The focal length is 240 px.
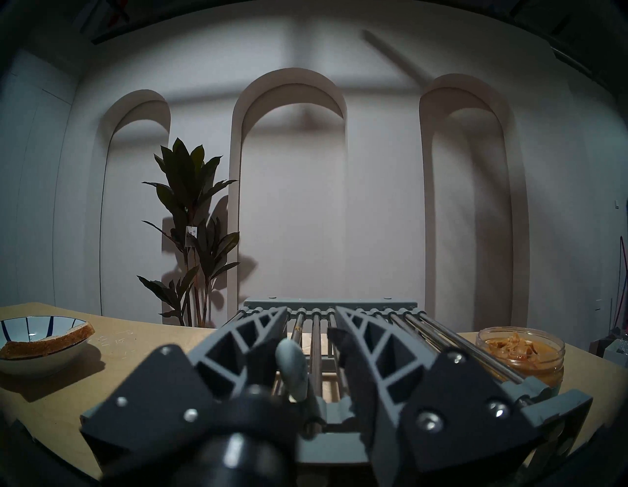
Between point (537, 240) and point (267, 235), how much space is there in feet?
6.285

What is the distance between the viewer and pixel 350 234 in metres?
1.502

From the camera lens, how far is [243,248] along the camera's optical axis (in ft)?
5.729

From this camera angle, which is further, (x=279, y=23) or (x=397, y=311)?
(x=279, y=23)

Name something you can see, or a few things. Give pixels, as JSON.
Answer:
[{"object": "clear tub", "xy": [506, 346]}]

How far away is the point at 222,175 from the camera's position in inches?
61.60

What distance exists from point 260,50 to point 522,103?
2039 mm

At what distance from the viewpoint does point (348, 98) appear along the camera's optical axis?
5.067 ft

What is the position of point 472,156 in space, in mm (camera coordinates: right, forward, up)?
(1224, 1668, 659)

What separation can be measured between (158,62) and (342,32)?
150.0 centimetres

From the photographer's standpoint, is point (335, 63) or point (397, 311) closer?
point (397, 311)

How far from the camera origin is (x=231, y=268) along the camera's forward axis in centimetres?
162.2

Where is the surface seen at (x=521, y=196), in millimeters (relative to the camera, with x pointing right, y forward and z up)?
(1513, 1502, 340)

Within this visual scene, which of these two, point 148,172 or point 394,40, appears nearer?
point 394,40

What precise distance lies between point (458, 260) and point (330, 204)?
1013 millimetres

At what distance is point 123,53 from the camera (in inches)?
65.97

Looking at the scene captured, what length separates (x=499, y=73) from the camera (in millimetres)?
1488

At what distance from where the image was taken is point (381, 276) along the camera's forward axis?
1.479 meters
